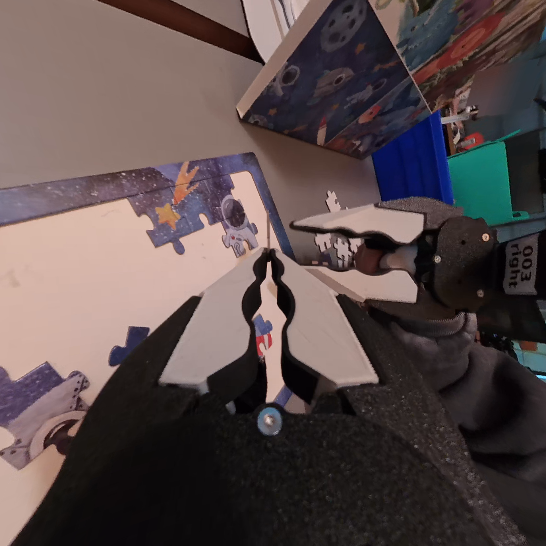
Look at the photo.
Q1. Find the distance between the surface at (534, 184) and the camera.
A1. 447.2cm.

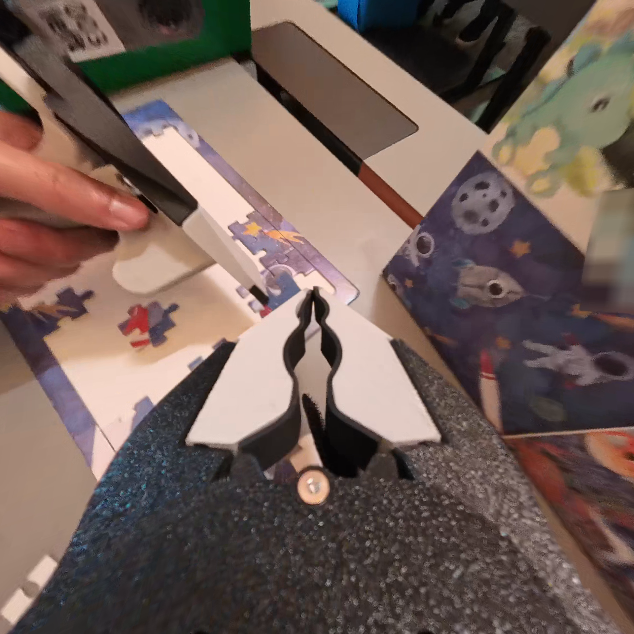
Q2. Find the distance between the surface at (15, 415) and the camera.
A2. 17.1cm.

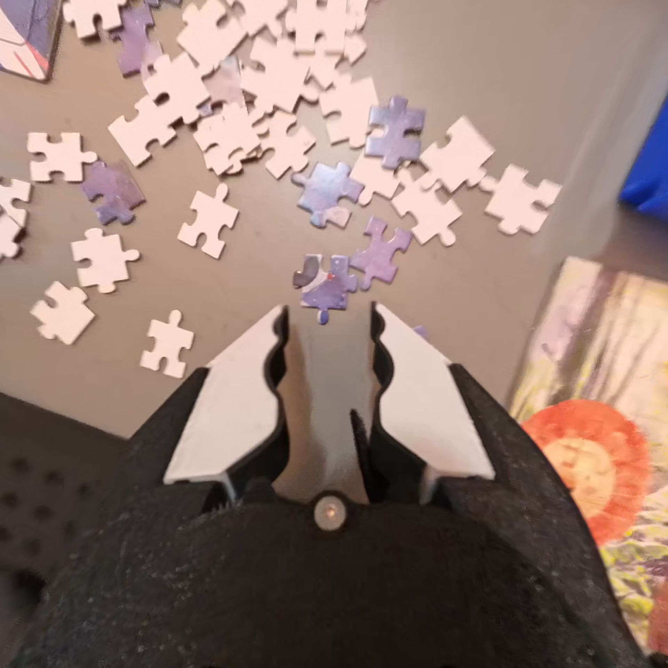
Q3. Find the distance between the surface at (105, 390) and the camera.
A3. 18.2cm.

